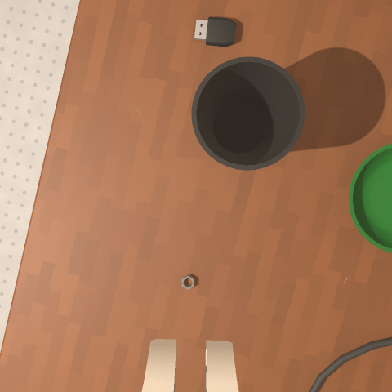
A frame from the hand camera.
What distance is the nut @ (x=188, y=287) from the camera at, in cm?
Looks like 36.7 centimetres.
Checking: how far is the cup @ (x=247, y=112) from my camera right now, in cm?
The camera is 35.7 centimetres from the cup @ (x=247, y=112).
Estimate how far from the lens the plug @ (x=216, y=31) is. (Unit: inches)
It's about 13.8 inches away.
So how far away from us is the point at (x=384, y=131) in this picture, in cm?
Close to 35.9 centimetres.
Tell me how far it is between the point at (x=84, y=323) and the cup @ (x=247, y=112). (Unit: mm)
Approximately 212 millimetres.
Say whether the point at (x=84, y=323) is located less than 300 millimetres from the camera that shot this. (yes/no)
No.
